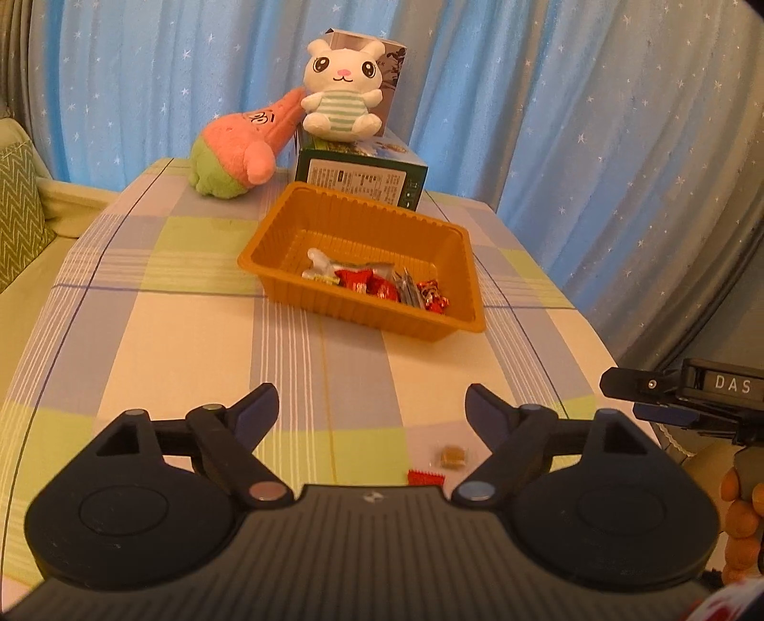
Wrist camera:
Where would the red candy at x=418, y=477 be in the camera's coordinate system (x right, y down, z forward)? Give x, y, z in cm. (4.0, 15.3, 28.2)
